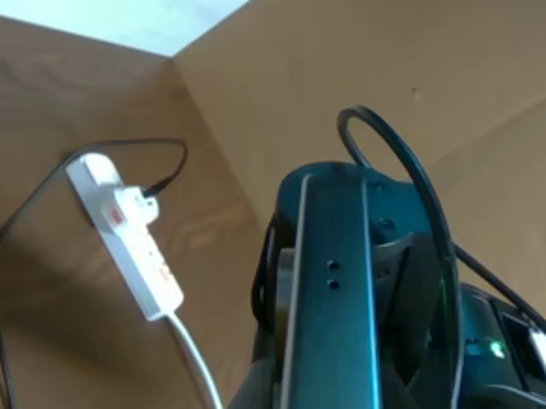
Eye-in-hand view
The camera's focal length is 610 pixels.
Prompt: Relative to the camera, is the socket at column 128, row 232 farther off than point column 316, row 64? Yes or no?
Response: no

Prompt: Which one is more in the foreground, point column 249, row 144 or point column 498, row 232?
Response: point column 498, row 232

Prompt: which is deeper point column 391, row 96 or point column 100, row 316
Response: point column 391, row 96

Prompt: What is the direct line distance between point column 100, row 316 and the socket at column 128, row 232? Give it in mm.
Response: ~103 millimetres

Prompt: What's the length of the vector from point column 316, row 64 to point column 391, row 96? Give it in mm.
Response: ~140 millimetres

Prompt: Where along the depth axis is point column 51, row 350, counting from the camera? Give it in mm.
Response: ~581 millimetres

